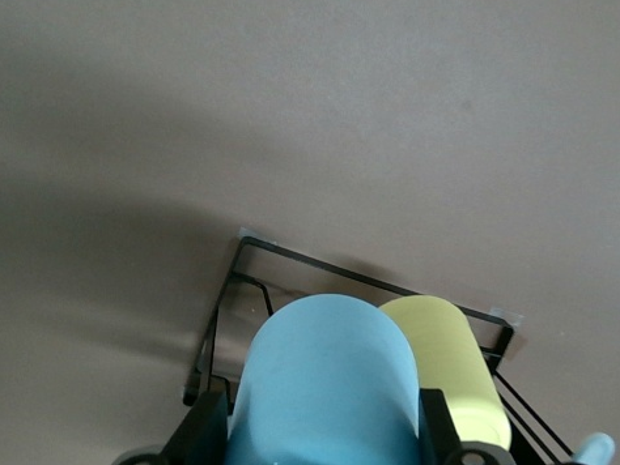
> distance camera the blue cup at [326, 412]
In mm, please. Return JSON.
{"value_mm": 135}
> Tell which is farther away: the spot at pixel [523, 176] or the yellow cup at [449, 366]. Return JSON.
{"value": "spot at pixel [523, 176]"}
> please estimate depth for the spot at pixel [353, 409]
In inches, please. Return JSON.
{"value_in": 5.4}
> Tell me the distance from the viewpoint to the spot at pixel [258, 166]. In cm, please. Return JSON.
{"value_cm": 34.6}
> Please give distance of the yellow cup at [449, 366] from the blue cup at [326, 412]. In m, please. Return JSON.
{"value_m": 0.159}
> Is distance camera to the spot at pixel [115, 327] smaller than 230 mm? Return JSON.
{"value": false}
